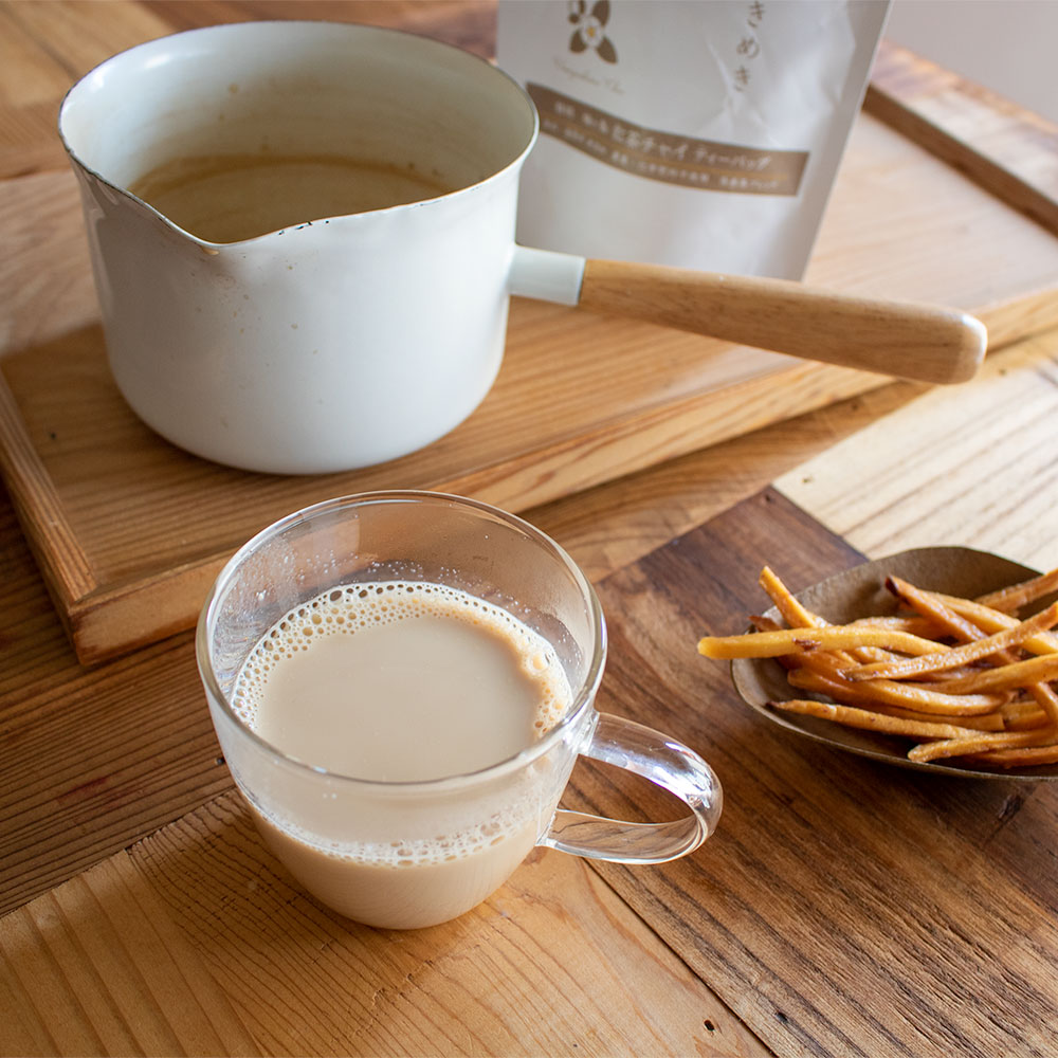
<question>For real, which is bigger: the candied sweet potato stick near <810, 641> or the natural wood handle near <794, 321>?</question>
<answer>natural wood handle</answer>
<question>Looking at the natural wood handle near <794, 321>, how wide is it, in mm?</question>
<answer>21</answer>
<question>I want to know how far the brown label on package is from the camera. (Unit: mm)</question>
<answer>554</answer>
